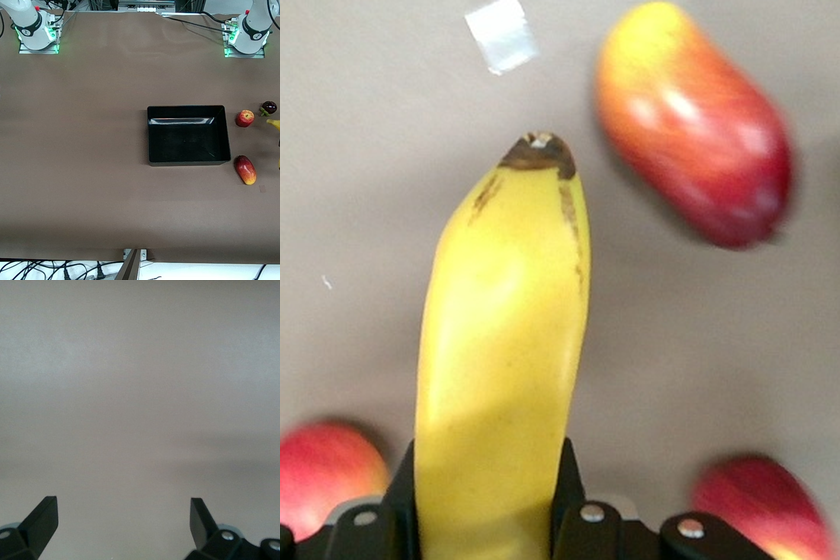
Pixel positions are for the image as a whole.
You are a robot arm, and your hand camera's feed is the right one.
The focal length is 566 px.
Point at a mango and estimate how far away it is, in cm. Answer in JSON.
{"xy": [693, 121], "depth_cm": 23.5}
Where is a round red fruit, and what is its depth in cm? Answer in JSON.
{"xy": [314, 478], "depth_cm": 28.8}
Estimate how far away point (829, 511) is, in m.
0.355
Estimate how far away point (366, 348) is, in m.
0.323
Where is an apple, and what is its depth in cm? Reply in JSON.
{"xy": [763, 516], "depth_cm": 29.5}
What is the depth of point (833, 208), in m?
0.298
